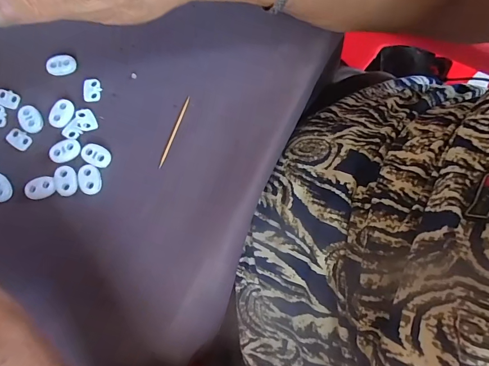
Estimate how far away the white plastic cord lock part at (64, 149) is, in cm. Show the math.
Endpoints: (49, 156), (80, 145)
True span: about 2.5 cm
Span in pixels = sqrt((80 - 49)^2 + (156 - 145)^2) = 33 px
Focal length: about 340 px
Distance = focal length * true span / span in pixels = 340 * 2.5 / 33 = 25.8 cm
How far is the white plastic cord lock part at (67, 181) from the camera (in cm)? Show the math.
Endpoints: (65, 165), (65, 196)
True span: about 2.3 cm
Span in pixels = 196 - 165 = 31 px
Distance = focal length * true span / span in pixels = 340 * 2.3 / 31 = 25.2 cm
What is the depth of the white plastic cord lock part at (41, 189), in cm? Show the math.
Endpoints: (24, 188), (55, 188)
True span: about 2.3 cm
Span in pixels = 55 - 24 = 31 px
Distance = focal length * true span / span in pixels = 340 * 2.3 / 31 = 25.2 cm
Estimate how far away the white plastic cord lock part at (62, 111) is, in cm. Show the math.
Endpoints: (67, 99), (54, 127)
True span: about 2.3 cm
Span in pixels = sqrt((67 - 54)^2 + (127 - 99)^2) = 31 px
Distance = focal length * true span / span in pixels = 340 * 2.3 / 31 = 25.2 cm
